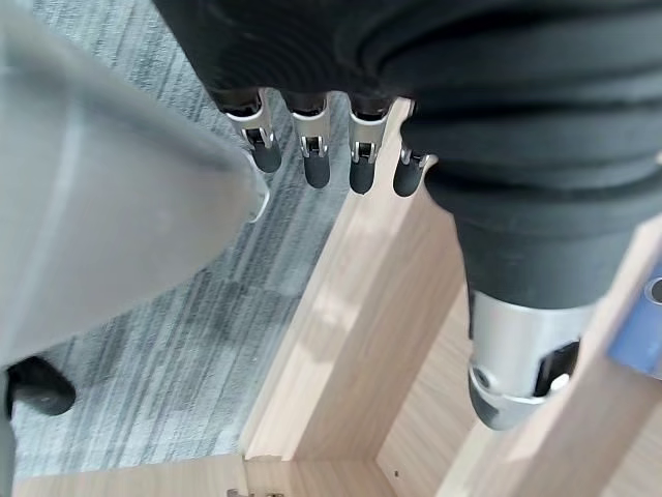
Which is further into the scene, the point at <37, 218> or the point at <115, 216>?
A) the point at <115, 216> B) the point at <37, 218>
A)
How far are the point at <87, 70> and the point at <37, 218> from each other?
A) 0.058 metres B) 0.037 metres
A)
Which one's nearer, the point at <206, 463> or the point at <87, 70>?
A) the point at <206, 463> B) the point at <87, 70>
B)
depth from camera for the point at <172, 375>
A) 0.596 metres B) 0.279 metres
A)
